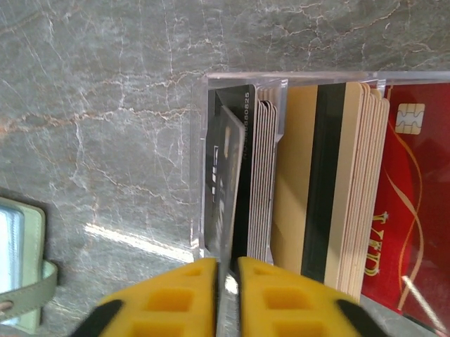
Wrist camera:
Would the jaws have to travel up or down in the wrist-cam image to be aimed directly at the red chip card seen at <415, 210>? -> up
Looking down the gripper's axis, how far ahead of the tips is the red chip card seen at <415, 210>, in mm? Digits only. -> 14
In the photo, does the red chip card seen at <415, 210> appear to the left of the hand? (Y/N) -> N
